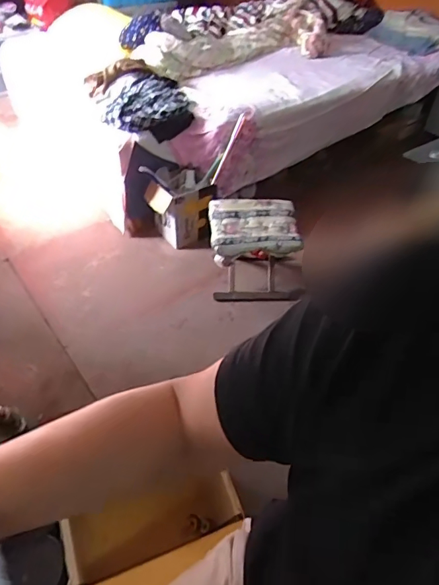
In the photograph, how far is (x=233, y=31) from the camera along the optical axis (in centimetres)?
247.2

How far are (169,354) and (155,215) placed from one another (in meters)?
0.664

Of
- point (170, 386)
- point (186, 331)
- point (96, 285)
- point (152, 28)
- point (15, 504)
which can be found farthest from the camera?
point (152, 28)

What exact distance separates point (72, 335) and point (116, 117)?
841mm

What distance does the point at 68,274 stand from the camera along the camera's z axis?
6.009 feet

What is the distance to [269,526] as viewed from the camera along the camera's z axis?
0.546 metres

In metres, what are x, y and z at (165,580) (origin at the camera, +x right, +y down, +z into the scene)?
(-0.088, 0.473, 0.719)

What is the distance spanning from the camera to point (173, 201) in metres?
1.824

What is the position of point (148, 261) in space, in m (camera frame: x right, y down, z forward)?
(-0.315, -0.139, 1.940)

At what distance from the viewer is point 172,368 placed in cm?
151.0

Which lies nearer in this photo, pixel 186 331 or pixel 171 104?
pixel 186 331

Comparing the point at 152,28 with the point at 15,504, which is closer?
the point at 15,504

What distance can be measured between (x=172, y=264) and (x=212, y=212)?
1.206ft

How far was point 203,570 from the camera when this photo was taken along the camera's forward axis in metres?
0.558

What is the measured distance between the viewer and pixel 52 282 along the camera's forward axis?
1.791 m

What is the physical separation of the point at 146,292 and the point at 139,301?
0.154 feet

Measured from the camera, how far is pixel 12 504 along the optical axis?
28.9cm

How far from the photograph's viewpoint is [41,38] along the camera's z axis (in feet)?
7.845

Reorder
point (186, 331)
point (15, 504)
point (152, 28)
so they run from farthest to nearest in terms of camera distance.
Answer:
point (152, 28) → point (186, 331) → point (15, 504)

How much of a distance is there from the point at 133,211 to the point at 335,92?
4.003 feet

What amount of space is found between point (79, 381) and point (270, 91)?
1.551 meters

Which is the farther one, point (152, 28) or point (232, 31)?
point (232, 31)

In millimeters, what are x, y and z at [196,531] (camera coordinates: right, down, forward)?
(-49, 514, 941)
